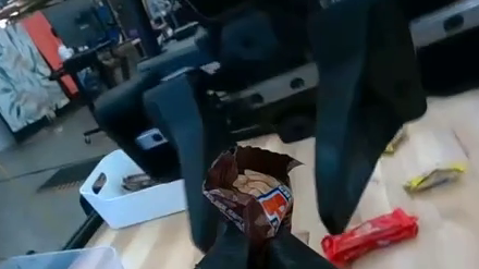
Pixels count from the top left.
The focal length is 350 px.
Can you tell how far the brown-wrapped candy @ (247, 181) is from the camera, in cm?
About 10.7 centimeters.
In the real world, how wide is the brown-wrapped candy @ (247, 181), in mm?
About 27 millimeters.
